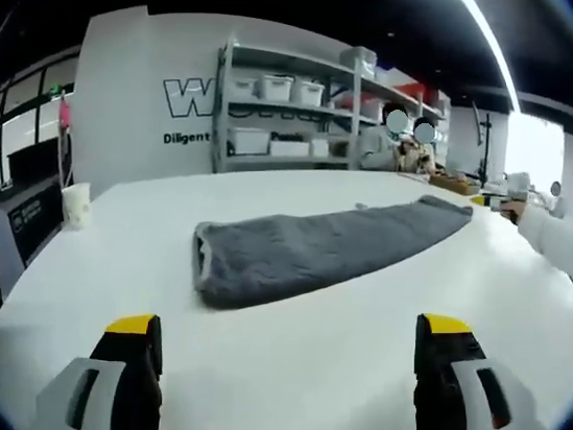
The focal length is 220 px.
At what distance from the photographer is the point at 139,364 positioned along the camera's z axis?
0.206ft

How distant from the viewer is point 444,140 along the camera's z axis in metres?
3.633

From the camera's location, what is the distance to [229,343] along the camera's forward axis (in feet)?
0.484

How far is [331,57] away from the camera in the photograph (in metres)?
2.627

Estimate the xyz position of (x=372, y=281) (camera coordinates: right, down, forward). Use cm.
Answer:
(9.9, 7.6, 23.6)

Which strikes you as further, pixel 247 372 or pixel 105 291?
pixel 105 291

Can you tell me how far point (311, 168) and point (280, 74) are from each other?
1.354 metres

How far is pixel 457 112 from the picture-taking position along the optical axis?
423.0 centimetres

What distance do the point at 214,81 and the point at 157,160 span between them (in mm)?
1093

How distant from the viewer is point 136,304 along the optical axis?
16.9 centimetres

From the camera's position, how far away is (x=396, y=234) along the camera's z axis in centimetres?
33.7

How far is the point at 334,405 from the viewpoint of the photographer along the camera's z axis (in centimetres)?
9.9

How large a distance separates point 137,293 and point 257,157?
2051 millimetres

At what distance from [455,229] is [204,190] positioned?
0.658 metres

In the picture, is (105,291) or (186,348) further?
(105,291)

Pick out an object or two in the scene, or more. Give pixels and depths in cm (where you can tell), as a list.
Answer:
- metal shelf rack (292, 112)
- long white table (292, 357): 14.0 cm
- lettered wall (136, 96): 171.3 cm

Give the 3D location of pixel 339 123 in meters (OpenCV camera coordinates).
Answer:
(0.775, -1.338, 2.985)

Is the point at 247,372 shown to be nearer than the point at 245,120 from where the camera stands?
Yes
